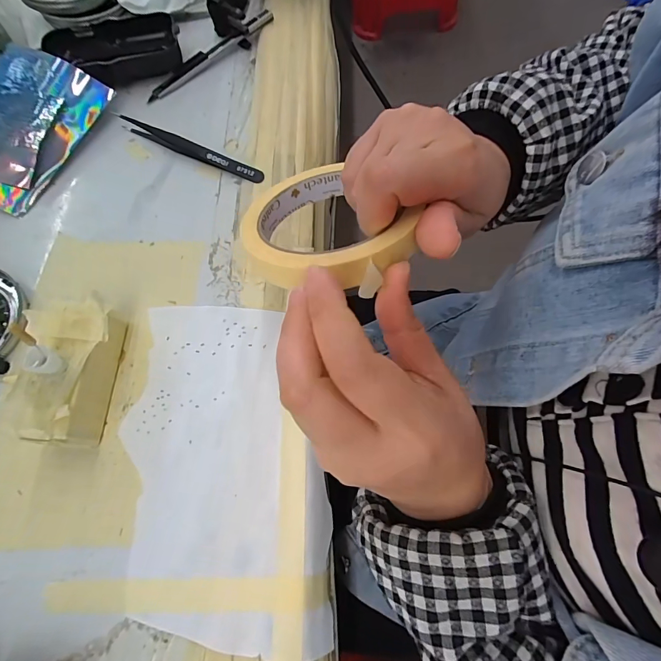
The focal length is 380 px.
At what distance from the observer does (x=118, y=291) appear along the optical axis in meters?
0.262

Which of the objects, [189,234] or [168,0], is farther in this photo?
[168,0]

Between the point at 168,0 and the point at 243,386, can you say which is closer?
the point at 243,386

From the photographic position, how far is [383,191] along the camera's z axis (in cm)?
16.1

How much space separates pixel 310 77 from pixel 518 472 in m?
0.333

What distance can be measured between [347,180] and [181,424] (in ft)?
0.565

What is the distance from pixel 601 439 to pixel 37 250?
36.1 centimetres

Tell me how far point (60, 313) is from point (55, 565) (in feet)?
0.453

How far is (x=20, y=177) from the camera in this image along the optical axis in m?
0.288

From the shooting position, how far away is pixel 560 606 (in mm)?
173

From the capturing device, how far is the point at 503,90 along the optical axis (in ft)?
0.734

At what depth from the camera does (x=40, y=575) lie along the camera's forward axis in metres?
0.207

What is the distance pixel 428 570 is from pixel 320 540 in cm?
7.0

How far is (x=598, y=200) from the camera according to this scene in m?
0.186

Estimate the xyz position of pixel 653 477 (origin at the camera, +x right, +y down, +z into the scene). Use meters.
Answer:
(0.121, 0.055, 0.144)

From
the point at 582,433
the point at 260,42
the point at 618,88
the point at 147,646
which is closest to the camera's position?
the point at 582,433

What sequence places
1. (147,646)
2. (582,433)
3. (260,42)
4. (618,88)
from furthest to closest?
(260,42), (618,88), (147,646), (582,433)

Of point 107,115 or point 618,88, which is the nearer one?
point 618,88

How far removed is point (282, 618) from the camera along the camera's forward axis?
7.75 inches

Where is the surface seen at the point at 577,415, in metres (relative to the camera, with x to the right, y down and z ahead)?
(0.114, 0.039, 0.177)

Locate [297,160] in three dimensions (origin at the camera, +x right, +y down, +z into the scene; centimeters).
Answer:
(-2.5, -12.9, 29.2)

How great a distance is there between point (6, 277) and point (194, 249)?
5.11 inches

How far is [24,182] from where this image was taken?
289mm
